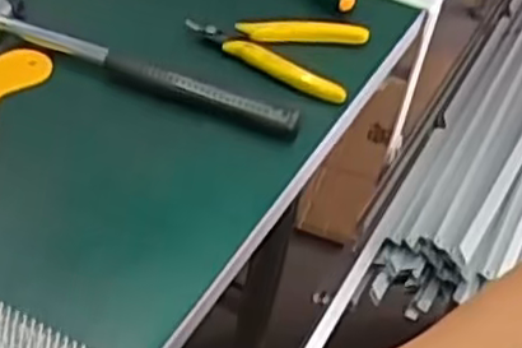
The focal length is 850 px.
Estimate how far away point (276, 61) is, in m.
0.585
